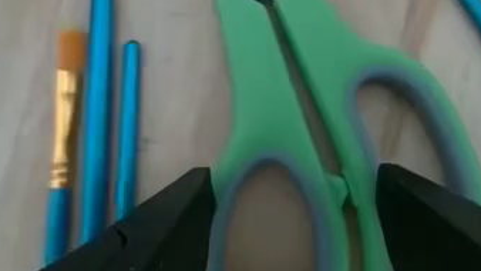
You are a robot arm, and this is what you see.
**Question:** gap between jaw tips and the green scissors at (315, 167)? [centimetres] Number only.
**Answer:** 0.7

